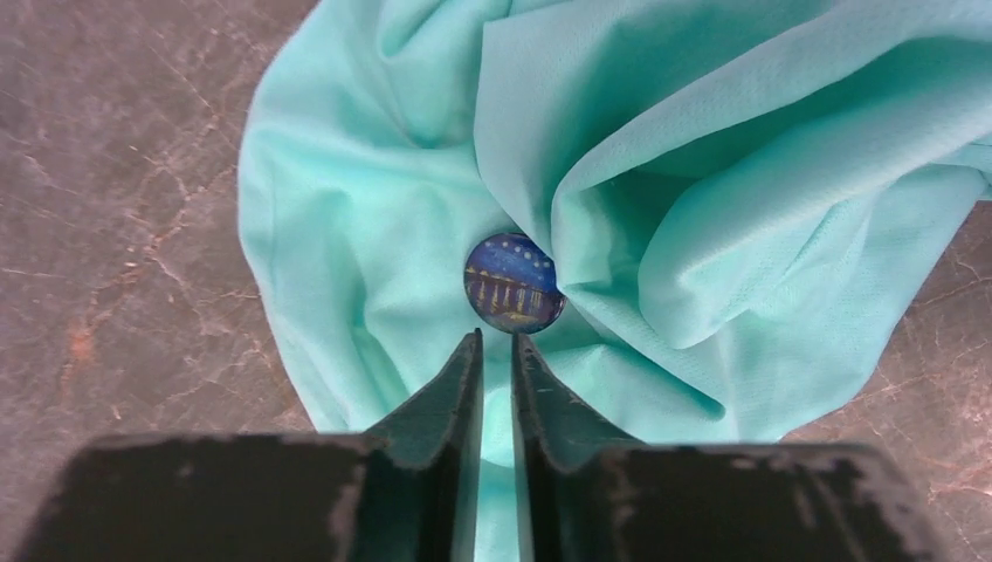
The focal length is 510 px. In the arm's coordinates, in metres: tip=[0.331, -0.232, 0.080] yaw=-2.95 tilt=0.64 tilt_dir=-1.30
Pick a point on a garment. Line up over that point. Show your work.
Garment: pixel (425, 157)
Going straight down, the gripper lands at: (506, 298)
Offset right in the picture ≈ -0.030 m
Offset up in the picture ≈ 0.054 m
Picture right, in the arm's axes = (cos(yaw), sin(yaw)) = (cos(-2.95), sin(-2.95)) = (-0.982, -0.190)
Picture up, in the arm's axes = (-sin(yaw), cos(yaw)) = (0.190, -0.982)
Move = offset right * picture right + offset up * picture up = -0.030 * (-0.982, -0.190) + 0.054 * (0.190, -0.982) = (0.040, -0.047) m
Goal = tip + move = (0.331, -0.232) + (0.040, -0.047) = (0.371, -0.279) m
Length of the move = sqrt(0.040^2 + (-0.047)^2) = 0.062 m
Lined up before moving (within 0.02 m)? 0.062 >= 0.02, so no
